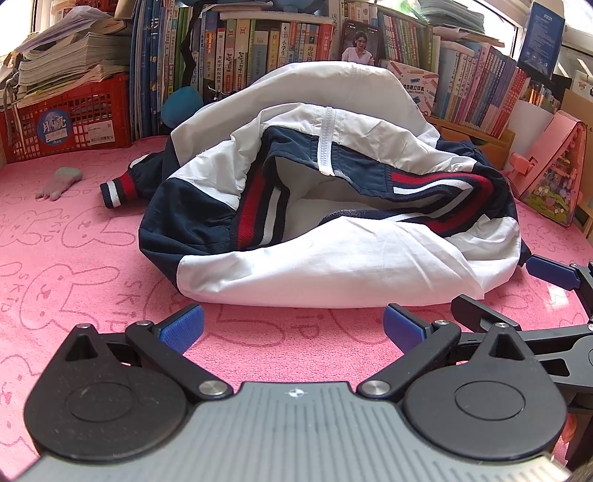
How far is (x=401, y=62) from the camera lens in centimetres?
46.1

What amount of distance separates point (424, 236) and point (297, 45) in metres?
0.41

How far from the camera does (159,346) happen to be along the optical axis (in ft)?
0.24

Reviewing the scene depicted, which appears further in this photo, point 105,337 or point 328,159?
point 328,159

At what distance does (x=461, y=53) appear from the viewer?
0.40m

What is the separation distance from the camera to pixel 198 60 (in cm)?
38.1

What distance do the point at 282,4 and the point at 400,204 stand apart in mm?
412

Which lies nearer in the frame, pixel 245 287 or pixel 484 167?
pixel 245 287

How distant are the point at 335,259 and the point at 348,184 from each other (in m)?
0.09

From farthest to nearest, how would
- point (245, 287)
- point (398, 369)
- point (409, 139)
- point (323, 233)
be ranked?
point (409, 139), point (323, 233), point (245, 287), point (398, 369)

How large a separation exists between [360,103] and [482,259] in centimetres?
21.3

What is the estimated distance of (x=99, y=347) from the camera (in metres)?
0.07

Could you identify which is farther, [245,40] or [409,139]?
[245,40]

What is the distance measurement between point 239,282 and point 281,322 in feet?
0.14

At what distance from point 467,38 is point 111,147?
0.75 m

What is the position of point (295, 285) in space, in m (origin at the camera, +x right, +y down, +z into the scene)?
(0.000, 0.028, 0.169)

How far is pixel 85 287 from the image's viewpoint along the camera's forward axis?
17.6cm

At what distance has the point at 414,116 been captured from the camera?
322 mm

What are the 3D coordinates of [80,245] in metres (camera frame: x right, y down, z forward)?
(-0.210, 0.005, 0.211)

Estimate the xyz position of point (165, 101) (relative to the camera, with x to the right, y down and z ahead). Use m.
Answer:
(-0.215, -0.229, 0.381)

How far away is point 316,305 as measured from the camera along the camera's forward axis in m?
0.18

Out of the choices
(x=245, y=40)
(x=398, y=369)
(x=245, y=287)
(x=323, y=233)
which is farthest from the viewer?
(x=245, y=40)

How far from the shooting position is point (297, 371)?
0.16m
